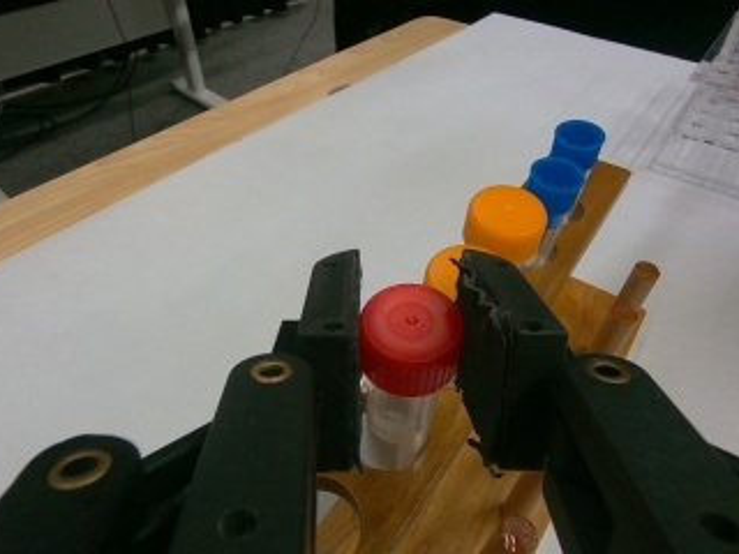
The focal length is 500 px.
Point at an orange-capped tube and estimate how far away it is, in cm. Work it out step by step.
Position in the image: (506, 213)
Edge pixels: (469, 205), (542, 235)
Apparent size = sqrt((542 - 469)**2 + (235 - 205)**2) = 79 px
Real size ~ 2.0 cm
Distance from the camera = focal length * real size / apparent size = 500 * 2.0 / 79 = 12.7 cm
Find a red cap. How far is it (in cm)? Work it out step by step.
Position in the image: (412, 328)
Edge pixels: (412, 285), (412, 395)
Apparent size = 395 - 285 = 110 px
Real size ~ 2.2 cm
Distance from the camera = focal length * real size / apparent size = 500 * 2.2 / 110 = 10.0 cm
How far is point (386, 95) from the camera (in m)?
0.46
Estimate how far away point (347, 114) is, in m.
0.43
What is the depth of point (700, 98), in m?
0.39
